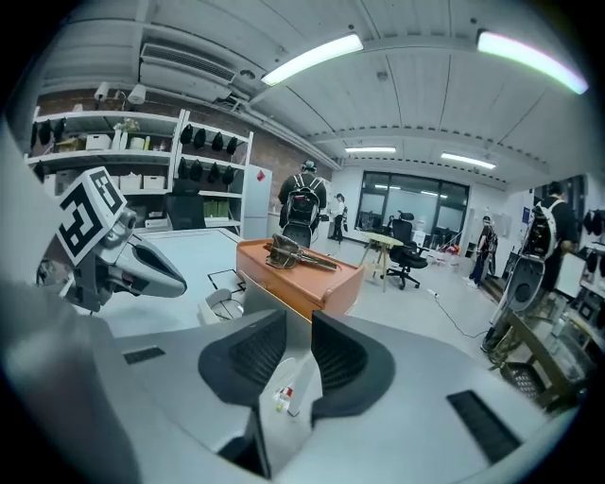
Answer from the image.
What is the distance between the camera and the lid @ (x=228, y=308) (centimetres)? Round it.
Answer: roughly 20 cm
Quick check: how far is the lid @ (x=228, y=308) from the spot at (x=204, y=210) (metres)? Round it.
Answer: roughly 2.15 m
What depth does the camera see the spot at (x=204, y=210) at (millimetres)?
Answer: roughly 1827 mm
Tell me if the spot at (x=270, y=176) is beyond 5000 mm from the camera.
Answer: nope
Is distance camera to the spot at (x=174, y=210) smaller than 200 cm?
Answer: yep
